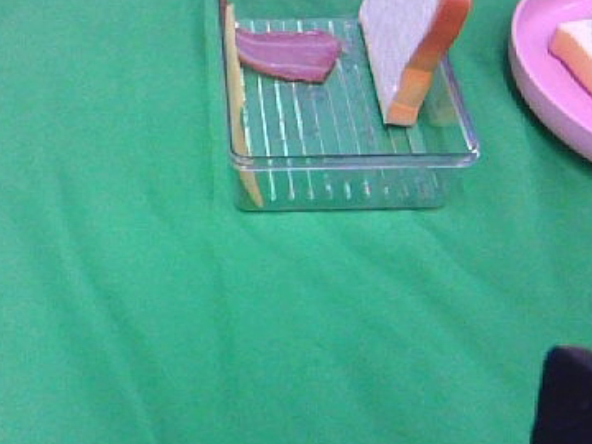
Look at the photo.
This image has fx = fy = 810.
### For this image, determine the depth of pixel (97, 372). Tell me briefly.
15.1in from the camera.

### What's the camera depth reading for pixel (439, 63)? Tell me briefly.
Roughly 18.9in from the viewpoint.

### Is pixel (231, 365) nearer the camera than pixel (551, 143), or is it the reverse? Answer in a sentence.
Pixel (231, 365) is in front.

